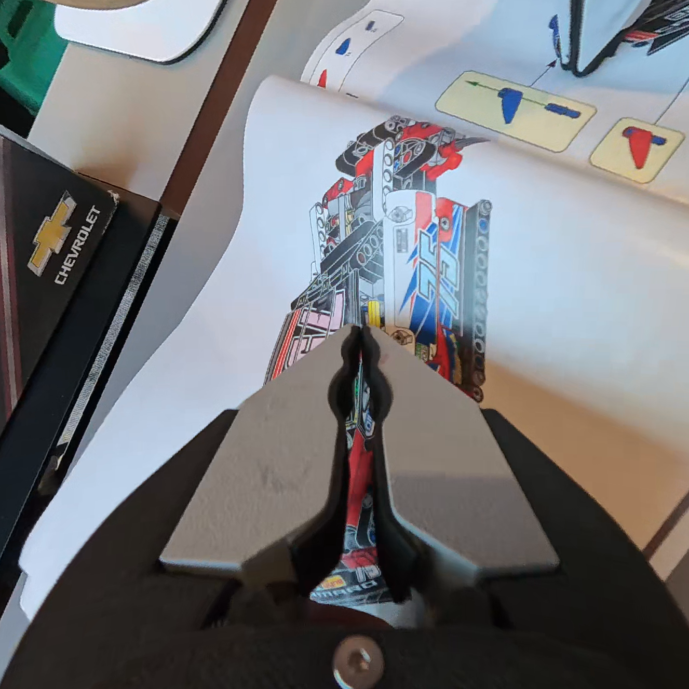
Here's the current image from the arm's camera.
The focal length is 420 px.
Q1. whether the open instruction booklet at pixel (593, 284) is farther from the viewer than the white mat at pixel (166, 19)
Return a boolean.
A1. false

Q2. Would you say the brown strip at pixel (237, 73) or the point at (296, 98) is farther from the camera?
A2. the brown strip at pixel (237, 73)

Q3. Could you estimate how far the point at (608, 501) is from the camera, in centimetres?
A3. 10.7 cm

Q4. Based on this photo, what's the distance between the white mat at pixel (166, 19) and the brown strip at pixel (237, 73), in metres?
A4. 0.071 m

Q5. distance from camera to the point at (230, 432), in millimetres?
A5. 90 mm

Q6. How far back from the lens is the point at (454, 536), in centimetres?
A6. 6.5 cm

